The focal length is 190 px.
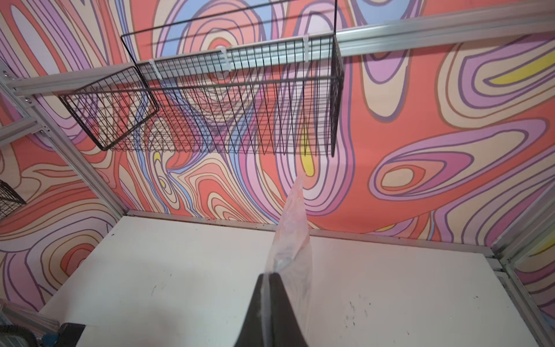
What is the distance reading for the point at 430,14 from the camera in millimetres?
273

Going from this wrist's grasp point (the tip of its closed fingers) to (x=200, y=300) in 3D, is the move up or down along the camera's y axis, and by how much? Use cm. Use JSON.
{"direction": "down", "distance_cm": 24.4}

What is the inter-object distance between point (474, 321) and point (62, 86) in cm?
102.2

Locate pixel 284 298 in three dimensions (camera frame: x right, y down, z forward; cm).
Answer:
(0.6, 4.6, 7.6)

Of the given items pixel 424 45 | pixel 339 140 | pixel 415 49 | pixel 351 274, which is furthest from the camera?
pixel 351 274

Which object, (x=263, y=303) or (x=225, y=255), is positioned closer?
(x=263, y=303)

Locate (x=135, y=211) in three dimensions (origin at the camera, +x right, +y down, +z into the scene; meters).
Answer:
(-0.522, 0.140, 0.760)

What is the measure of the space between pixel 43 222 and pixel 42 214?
2.5 cm

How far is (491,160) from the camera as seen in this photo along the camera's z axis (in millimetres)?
372

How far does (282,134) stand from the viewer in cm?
44.3

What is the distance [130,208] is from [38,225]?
0.777 feet

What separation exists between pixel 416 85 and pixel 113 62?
61.2 centimetres

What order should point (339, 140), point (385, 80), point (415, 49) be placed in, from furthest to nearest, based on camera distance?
1. point (339, 140)
2. point (385, 80)
3. point (415, 49)

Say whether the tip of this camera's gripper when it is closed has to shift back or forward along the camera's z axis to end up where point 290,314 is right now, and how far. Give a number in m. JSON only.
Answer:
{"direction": "back", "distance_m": 0.027}

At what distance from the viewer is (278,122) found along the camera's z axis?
426 millimetres

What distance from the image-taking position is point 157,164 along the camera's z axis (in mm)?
596

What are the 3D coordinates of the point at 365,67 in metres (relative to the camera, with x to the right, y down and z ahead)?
(0.166, -0.170, 0.335)

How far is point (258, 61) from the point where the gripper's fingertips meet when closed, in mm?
329

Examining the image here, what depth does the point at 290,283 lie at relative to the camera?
0.126m

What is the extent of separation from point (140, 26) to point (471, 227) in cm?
83.5

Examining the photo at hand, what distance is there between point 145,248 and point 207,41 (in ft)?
1.930

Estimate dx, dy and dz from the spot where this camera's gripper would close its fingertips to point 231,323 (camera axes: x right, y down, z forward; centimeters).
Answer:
(-8.6, 26.4, 34.2)

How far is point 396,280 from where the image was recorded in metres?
0.462

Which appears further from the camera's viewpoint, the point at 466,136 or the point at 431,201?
the point at 431,201

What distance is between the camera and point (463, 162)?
1.269ft

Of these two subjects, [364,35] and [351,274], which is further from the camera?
[351,274]

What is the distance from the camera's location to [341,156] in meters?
0.442
